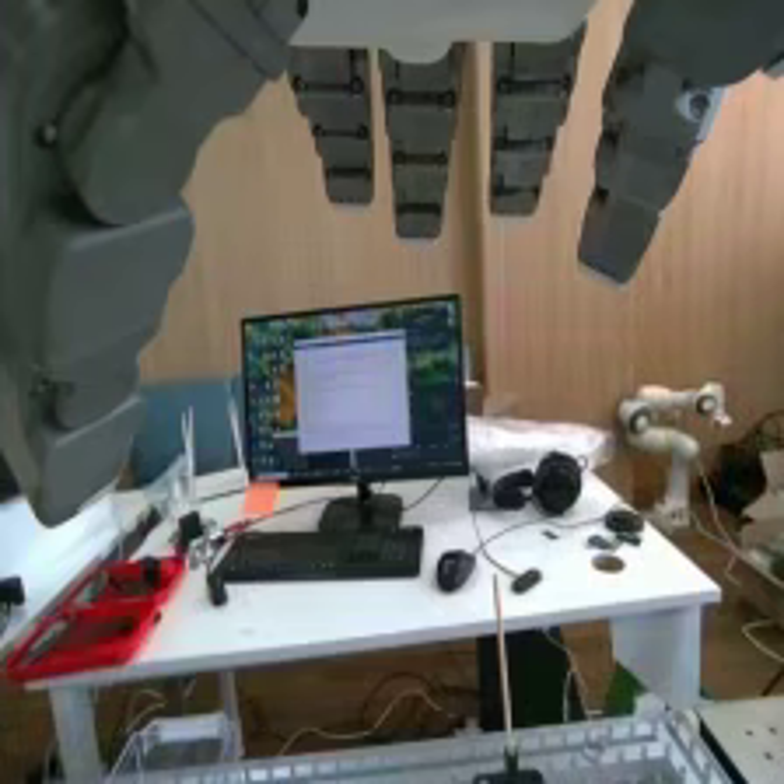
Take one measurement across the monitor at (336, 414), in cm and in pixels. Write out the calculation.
Physical size: about 53.9 cm
Endpoints: (245, 421), (462, 406)
Size in pixels = sqrt((462 - 245)^2 + (421 - 406)^2) = 218 px
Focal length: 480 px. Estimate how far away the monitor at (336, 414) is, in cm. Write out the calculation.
Distance = focal length * physical size / size in pixels = 480 * 53.9 / 218 = 118.7 cm
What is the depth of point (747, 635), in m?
2.00
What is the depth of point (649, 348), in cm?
273.0
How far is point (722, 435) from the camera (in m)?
2.83
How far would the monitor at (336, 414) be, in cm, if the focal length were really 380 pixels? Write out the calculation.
Distance = focal length * physical size / size in pixels = 380 * 53.9 / 218 = 94.0 cm
